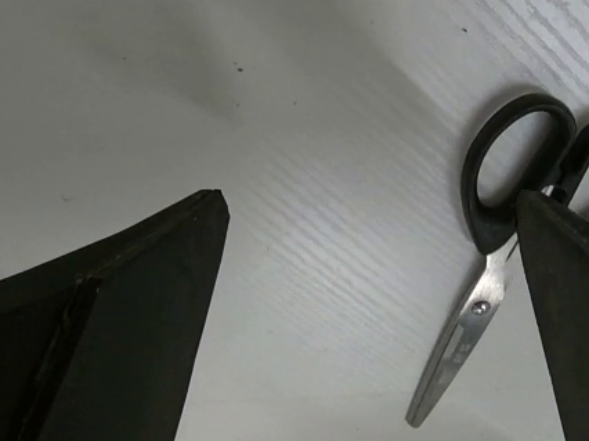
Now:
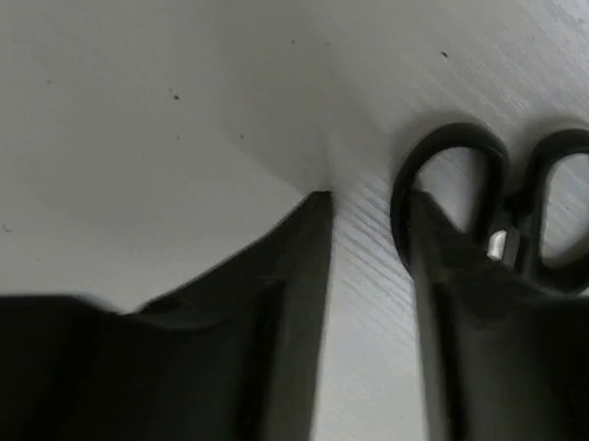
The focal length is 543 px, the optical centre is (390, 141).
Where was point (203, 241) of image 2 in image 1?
[251, 199]
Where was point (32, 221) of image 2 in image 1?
[90, 190]
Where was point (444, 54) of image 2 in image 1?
[464, 30]
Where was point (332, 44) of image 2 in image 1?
[376, 22]
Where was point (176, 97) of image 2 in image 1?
[239, 69]
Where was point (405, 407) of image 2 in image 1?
[418, 342]
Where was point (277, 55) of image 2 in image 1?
[329, 32]
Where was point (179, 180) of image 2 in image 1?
[234, 144]
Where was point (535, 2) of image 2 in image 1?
out of view
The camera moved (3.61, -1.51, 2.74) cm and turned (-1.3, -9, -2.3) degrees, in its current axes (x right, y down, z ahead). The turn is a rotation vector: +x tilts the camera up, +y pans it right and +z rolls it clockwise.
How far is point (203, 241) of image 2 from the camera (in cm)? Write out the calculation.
Match in image 1: (251, 199)
Lens distortion: small
Corrected for the turn = (251, 199) rotated by (1.3, 9, 2.3) degrees = (337, 181)
Disparity in x = 337 - 203 = 134 px
Pixels from centre = 337 - 390 = -53 px
Depth = (focal length * move right - pixels from centre * move ahead) / disparity = (543 * 3.61 - (-53) * 2.74) / 134 = (1960.23 - (-145.22)) / 134 = 2105.45 / 134 = 15.7 cm
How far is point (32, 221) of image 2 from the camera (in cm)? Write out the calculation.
Match in image 1: (90, 190)
Lens distortion: small
Corrected for the turn = (90, 190) rotated by (1.3, 9, 2.3) degrees = (192, 165)
Disparity in x = 192 - 32 = 160 px
Pixels from centre = 192 - 390 = -198 px
Depth = (focal length * move right - pixels from centre * move ahead) / disparity = (543 * 3.61 - (-198) * 2.74) / 160 = (1960.23 - (-542.52)) / 160 = 2502.75 / 160 = 15.6 cm
